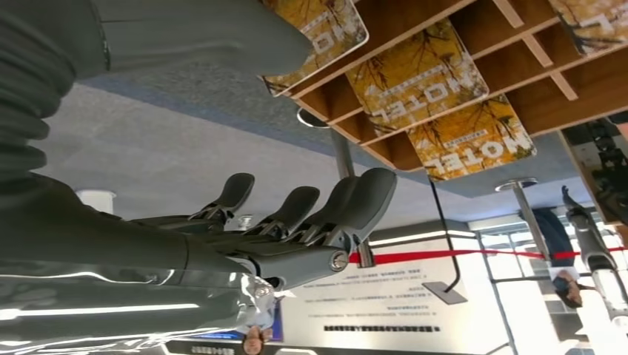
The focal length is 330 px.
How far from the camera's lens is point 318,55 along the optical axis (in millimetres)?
156
